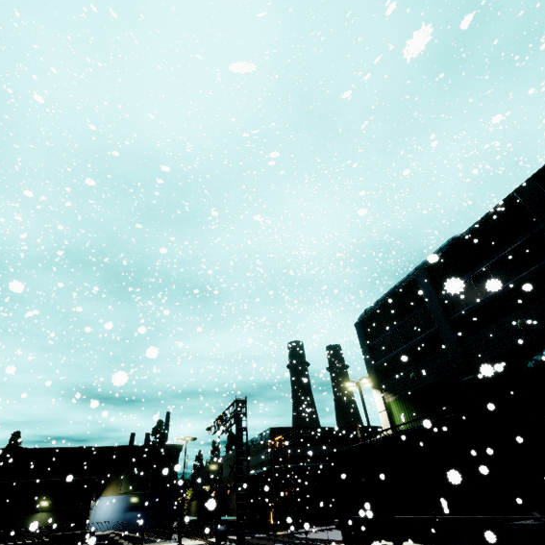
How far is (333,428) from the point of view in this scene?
46.7 m

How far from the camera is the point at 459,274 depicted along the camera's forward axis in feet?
64.1

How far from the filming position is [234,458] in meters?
57.7

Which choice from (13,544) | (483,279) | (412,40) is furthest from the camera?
(13,544)

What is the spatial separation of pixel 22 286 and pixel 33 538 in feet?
146

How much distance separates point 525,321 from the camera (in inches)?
616

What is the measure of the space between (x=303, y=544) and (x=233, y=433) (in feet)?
172

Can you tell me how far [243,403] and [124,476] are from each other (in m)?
32.5

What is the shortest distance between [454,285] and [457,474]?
133 inches

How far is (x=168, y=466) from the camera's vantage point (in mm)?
46094

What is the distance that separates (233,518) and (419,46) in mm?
48518

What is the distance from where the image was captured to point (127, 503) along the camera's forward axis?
42.2 meters

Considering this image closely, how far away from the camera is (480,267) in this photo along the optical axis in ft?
60.2

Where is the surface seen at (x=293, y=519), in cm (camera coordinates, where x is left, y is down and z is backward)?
(-233, 2779, -3598)

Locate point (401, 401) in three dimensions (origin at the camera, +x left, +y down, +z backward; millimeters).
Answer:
(-9198, 9192, -22641)

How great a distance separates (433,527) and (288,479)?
94.0 ft

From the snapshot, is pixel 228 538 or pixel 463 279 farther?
pixel 228 538

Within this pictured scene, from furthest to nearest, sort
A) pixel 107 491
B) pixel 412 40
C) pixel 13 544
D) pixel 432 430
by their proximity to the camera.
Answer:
1. pixel 107 491
2. pixel 13 544
3. pixel 432 430
4. pixel 412 40

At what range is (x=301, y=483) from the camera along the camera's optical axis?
135 ft

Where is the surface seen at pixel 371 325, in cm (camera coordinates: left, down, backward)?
(-846, 450, -2677)

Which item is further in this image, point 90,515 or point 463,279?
point 90,515

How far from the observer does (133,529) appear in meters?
41.0
